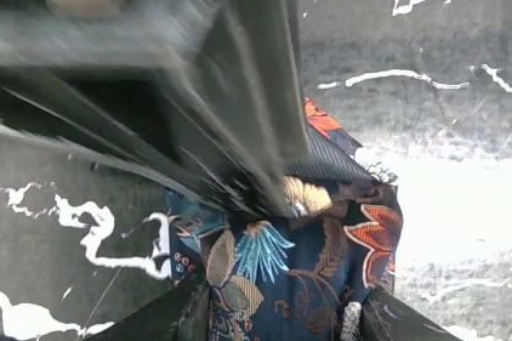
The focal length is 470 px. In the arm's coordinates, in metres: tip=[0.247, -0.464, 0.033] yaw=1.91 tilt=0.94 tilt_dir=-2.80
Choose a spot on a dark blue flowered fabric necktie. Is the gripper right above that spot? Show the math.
Dark blue flowered fabric necktie: pixel (291, 282)
Going straight down, the gripper lands at: (289, 269)
Gap right in the picture ≈ 0.001 m
Gap up in the picture ≈ 0.000 m
Picture right, in the arm's axes = (cos(yaw), sin(yaw)) = (cos(1.91), sin(1.91)) = (-0.333, 0.943)
Picture up, in the arm's axes = (-sin(yaw), cos(yaw)) = (-0.943, -0.333)
Move = gap right · picture right + gap up · picture up = 0.001 · (-0.333, 0.943) + 0.000 · (-0.943, -0.333) = (0.000, 0.001) m
New position = tip + move = (0.247, -0.464) + (0.000, 0.001) = (0.247, -0.463) m
Length of the move = √(0.000² + 0.001²) = 0.001 m
Lined up (within 0.02 m)? 0.001 < 0.02, so yes
